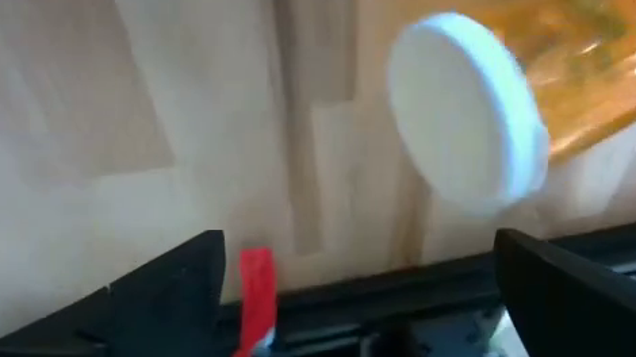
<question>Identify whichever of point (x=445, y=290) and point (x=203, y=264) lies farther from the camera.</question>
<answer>point (x=445, y=290)</answer>
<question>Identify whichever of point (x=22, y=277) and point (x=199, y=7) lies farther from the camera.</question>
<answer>point (x=22, y=277)</answer>
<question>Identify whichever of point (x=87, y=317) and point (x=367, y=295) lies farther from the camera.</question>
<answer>point (x=367, y=295)</answer>
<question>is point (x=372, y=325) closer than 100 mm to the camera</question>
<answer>No.</answer>
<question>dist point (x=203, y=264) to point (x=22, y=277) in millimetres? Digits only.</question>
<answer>109</answer>
